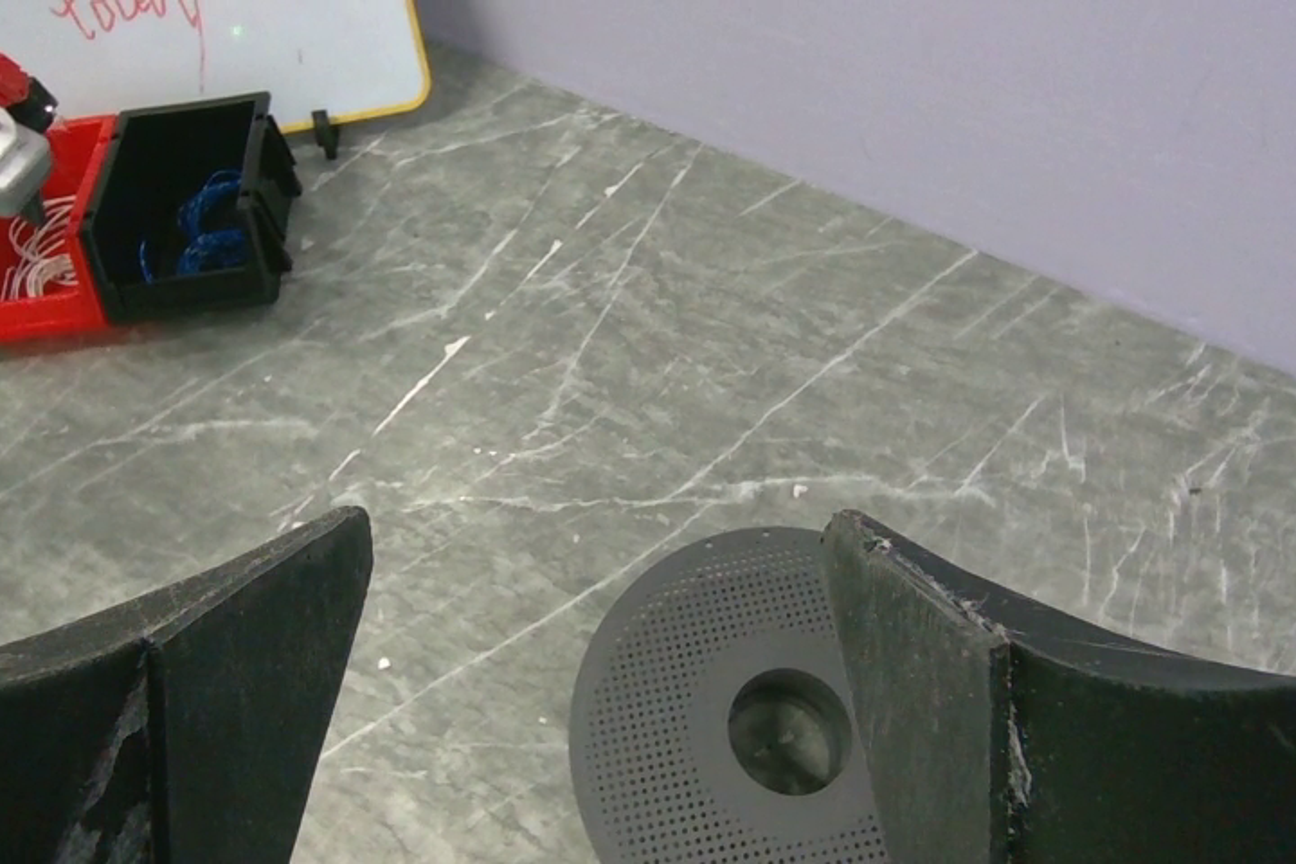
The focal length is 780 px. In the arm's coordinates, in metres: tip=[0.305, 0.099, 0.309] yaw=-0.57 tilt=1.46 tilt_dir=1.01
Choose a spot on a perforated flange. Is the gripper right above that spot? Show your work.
Perforated flange: pixel (720, 620)
Spot straight below the gripper: (647, 767)
Gap right in the image ≈ 0.036 m
Gap up in the image ≈ 0.067 m
Image right, in the arm's axes = (cos(yaw), sin(yaw)) = (cos(-0.57), sin(-0.57)) = (0.842, -0.540)
Image up, in the arm's axes = (-sin(yaw), cos(yaw)) = (0.540, 0.842)
Move = gap right * image right + gap up * image up = 0.036 * (0.842, -0.540) + 0.067 * (0.540, 0.842) = (0.066, 0.037) m
New position = tip + move = (0.305, 0.099) + (0.066, 0.037) = (0.371, 0.136) m
Length of the move = sqrt(0.066^2 + 0.037^2) = 0.076 m
Lined up (within 0.02 m)? 0.076 >= 0.02, so no
